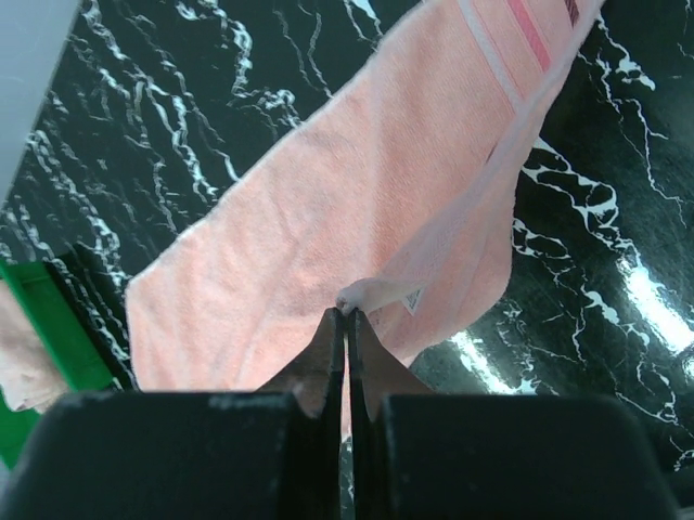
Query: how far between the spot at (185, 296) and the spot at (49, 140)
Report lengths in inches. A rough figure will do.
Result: About 12 in.
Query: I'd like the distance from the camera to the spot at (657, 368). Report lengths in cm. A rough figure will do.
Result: The spot at (657, 368) sits about 29 cm away.
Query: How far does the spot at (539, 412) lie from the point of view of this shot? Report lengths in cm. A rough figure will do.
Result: The spot at (539, 412) sits about 3 cm away.
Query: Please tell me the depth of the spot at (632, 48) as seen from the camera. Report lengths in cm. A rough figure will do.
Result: It's 26 cm away.
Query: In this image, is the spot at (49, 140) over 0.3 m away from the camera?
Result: Yes
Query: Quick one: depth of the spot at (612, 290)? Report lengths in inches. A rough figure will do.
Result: About 12 in from the camera.
